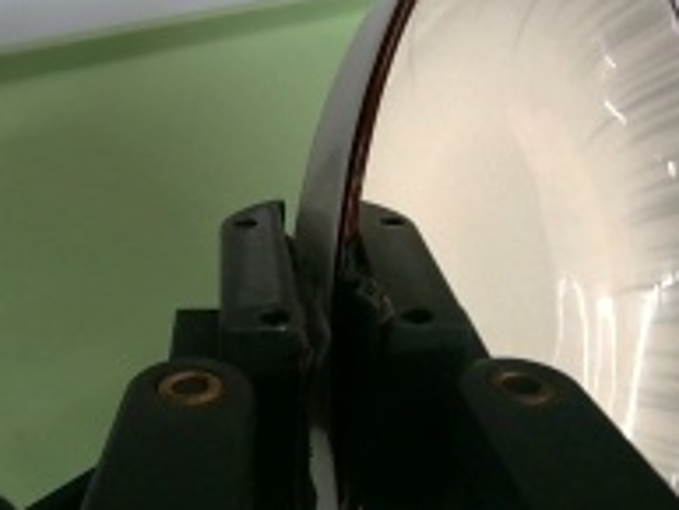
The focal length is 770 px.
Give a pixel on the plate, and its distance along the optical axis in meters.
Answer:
[550,174], 0.208 meters

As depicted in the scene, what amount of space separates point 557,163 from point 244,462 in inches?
6.42

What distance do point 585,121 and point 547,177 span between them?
17 mm

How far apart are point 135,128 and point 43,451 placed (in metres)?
0.11

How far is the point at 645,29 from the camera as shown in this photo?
197 millimetres

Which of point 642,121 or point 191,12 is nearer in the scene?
point 642,121

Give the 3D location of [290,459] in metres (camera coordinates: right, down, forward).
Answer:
(-0.005, 0.022, 0.082)

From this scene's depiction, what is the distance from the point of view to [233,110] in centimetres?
27.9

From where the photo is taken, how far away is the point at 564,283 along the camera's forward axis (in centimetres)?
21.6

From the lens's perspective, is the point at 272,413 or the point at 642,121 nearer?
the point at 272,413

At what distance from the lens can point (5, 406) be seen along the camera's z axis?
0.20 m

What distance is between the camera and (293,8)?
0.984 ft

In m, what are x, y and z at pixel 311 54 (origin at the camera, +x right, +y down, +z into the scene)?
(-0.012, -0.081, 0.310)

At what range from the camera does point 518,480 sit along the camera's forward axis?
63mm

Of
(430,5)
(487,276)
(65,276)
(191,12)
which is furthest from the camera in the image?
(191,12)

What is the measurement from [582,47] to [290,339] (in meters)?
0.14

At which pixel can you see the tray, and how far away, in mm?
[75,226], 230 mm

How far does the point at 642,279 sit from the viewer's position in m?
0.22

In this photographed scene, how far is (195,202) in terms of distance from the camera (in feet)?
0.86
